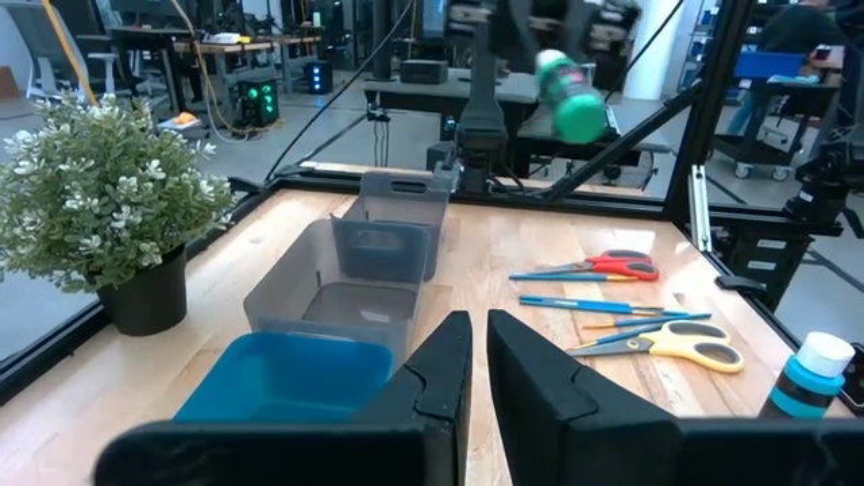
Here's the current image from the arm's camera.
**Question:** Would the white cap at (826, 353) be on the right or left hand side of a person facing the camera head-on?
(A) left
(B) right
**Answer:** (A)

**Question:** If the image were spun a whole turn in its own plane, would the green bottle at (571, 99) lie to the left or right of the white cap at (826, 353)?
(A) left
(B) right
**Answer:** (A)

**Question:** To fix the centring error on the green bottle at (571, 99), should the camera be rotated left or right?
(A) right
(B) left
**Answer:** (A)

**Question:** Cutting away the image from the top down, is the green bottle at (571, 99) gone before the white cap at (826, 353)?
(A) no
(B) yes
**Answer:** (B)

